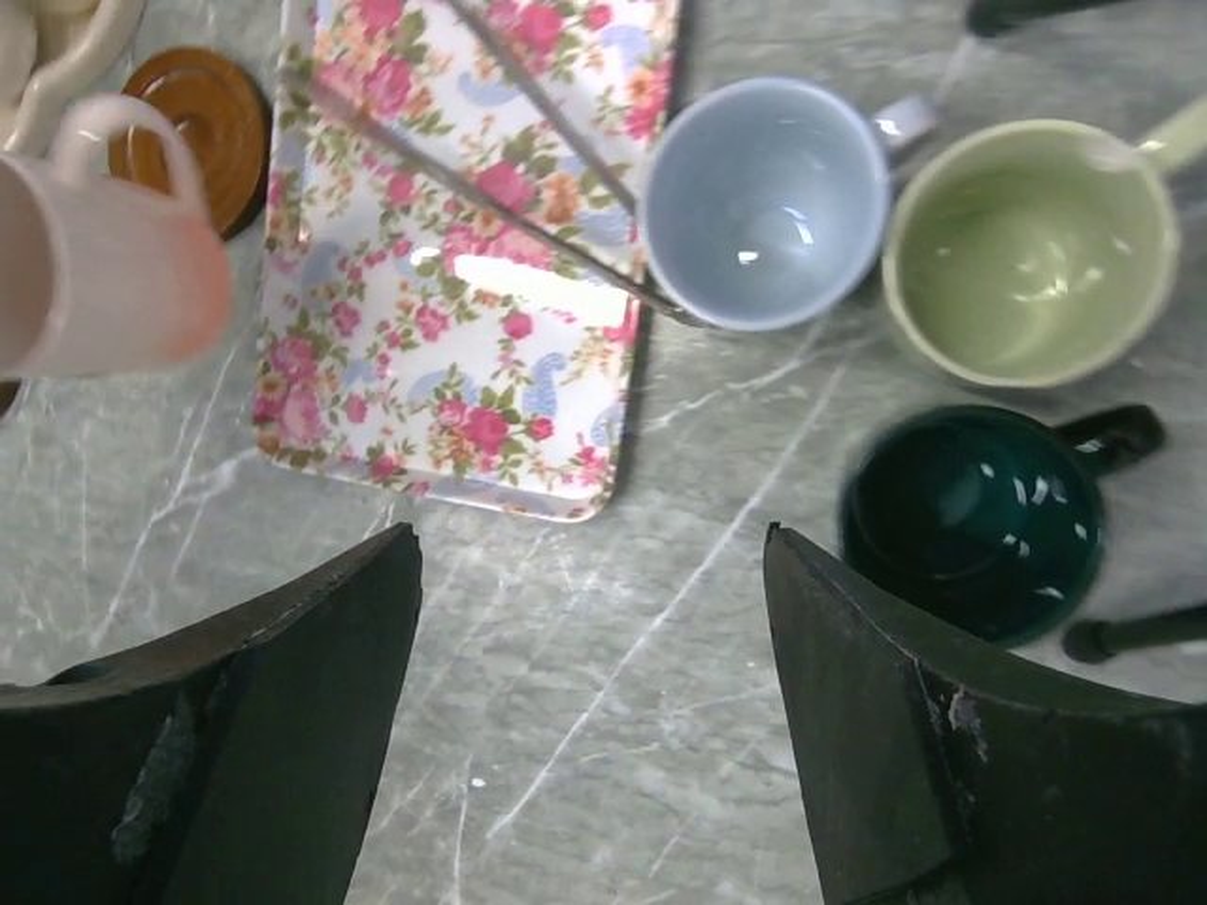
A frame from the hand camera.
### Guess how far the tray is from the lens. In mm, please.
approximately 384 millimeters

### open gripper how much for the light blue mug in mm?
approximately 85 millimeters

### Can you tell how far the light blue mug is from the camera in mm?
approximately 323 millimeters

